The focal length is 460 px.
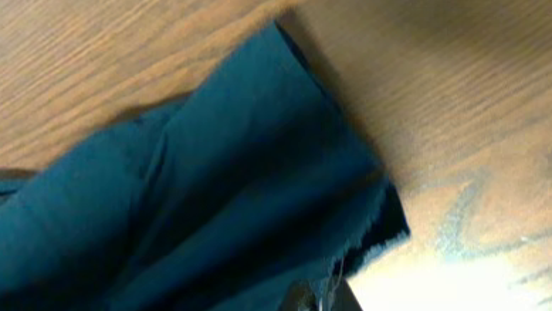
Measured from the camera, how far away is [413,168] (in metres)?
0.318

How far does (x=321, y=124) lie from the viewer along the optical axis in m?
0.326

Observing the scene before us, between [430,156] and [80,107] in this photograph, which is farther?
[80,107]

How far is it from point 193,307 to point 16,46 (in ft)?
1.007

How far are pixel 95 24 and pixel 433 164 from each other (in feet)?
1.046

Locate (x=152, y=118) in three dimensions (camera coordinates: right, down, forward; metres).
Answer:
(-0.099, -0.030, 0.384)

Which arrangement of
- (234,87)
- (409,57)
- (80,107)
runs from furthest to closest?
(80,107) > (234,87) > (409,57)

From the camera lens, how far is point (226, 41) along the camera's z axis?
0.377m

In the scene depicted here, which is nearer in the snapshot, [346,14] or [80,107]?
[346,14]

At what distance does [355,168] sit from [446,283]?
0.329 ft

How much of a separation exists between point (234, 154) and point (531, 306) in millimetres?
226

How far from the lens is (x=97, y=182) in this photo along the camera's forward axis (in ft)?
1.241

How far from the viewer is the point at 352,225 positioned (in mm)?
320

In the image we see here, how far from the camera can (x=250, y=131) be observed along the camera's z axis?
33.6cm

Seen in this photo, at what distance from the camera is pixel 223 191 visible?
1.128 feet

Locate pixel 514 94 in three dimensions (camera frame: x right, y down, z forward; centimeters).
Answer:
(16.0, -4.1, 29.5)

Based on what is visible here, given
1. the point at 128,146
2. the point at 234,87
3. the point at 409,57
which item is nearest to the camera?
the point at 409,57

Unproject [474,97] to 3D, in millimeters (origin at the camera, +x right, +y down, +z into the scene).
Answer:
(137, -40, 305)

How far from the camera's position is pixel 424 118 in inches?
12.47

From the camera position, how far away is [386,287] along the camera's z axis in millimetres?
322

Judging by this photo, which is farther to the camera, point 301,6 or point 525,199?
point 301,6

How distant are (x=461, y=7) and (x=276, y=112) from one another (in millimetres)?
150

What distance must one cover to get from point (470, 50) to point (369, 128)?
0.088 meters
